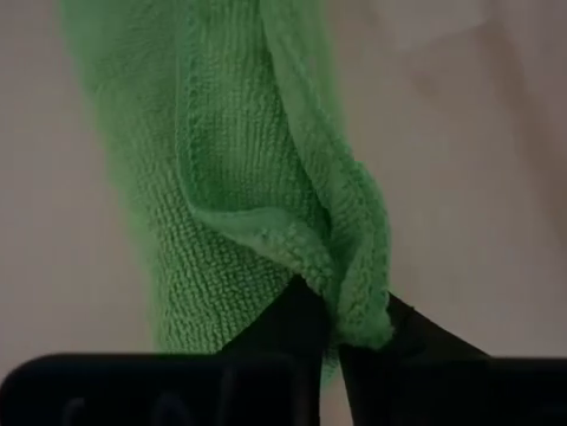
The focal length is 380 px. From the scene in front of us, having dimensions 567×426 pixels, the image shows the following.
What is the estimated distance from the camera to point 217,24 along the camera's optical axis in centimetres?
13.4

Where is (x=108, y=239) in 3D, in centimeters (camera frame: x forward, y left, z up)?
(14.8, 6.6, -1.0)

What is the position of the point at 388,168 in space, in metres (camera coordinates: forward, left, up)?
(0.150, -0.042, 0.018)

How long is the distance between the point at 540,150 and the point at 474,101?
3.4 centimetres

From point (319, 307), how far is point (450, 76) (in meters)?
0.122

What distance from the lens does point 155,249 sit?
142 millimetres

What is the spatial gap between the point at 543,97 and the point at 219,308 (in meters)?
0.154

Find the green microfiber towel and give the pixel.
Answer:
(240, 191)

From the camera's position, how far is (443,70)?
153 millimetres

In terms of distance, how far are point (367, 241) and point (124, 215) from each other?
9.6cm

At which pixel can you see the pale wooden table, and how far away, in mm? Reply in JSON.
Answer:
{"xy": [15, 178], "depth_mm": 149}

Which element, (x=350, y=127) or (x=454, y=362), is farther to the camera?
(x=350, y=127)

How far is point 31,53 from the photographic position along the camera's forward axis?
0.153m

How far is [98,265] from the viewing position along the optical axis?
147 mm

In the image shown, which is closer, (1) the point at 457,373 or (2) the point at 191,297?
(1) the point at 457,373

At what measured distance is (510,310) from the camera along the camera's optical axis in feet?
0.480

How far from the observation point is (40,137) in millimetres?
150

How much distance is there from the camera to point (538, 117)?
0.151 metres

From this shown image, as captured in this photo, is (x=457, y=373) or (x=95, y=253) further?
(x=95, y=253)
